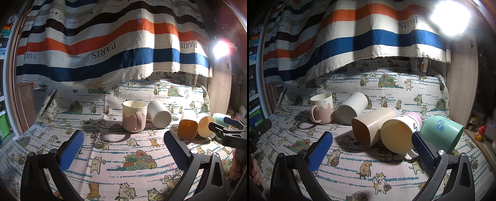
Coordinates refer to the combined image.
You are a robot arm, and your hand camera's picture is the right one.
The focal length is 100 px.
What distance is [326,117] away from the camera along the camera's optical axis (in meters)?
0.285

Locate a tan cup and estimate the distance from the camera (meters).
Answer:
(372, 128), 0.188 meters

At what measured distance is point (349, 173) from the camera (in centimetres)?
14.2

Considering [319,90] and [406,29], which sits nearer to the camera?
[406,29]

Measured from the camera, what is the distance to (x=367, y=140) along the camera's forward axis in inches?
7.99

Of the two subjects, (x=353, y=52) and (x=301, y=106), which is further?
(x=301, y=106)

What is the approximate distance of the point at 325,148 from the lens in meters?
0.084

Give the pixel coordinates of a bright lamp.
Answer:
(451,16)

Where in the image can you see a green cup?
(443, 132)

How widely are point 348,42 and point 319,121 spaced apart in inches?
12.11

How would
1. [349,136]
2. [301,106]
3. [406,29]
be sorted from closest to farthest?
[349,136], [406,29], [301,106]

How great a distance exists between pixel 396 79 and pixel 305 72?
41.9cm

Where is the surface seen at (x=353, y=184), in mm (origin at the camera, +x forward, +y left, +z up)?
(120, 34, -142)

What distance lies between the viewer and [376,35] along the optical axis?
27.1 cm

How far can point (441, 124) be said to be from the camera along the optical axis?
0.150m

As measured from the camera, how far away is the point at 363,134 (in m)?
0.208

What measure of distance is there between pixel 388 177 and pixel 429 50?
16.12 inches

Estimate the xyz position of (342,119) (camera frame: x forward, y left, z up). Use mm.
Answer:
(297, 99, -49)

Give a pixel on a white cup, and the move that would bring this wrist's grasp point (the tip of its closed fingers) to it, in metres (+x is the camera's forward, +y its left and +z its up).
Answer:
(352,110), offset (0.146, 0.062, 0.019)

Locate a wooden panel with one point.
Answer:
[463,86]

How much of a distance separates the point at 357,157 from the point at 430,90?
40.3cm

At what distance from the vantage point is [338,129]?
0.903 feet
